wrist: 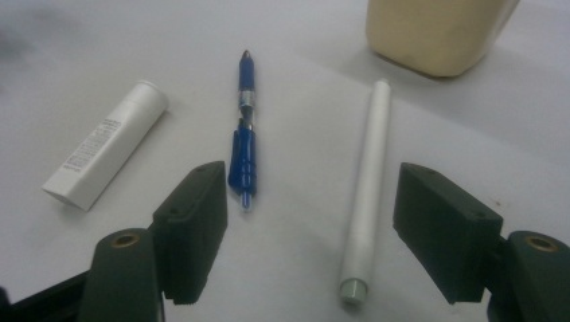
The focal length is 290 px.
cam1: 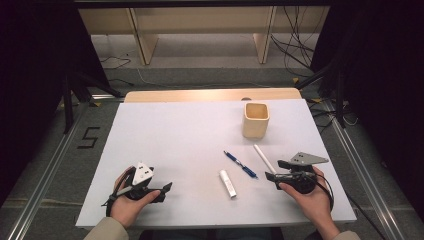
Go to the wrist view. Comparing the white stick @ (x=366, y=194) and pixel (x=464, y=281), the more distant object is the white stick @ (x=366, y=194).
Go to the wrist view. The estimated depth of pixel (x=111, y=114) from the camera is 18.3 cm.
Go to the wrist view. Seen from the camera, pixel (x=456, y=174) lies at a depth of 16.3 cm.
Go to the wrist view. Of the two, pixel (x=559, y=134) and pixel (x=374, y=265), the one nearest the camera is pixel (x=374, y=265).
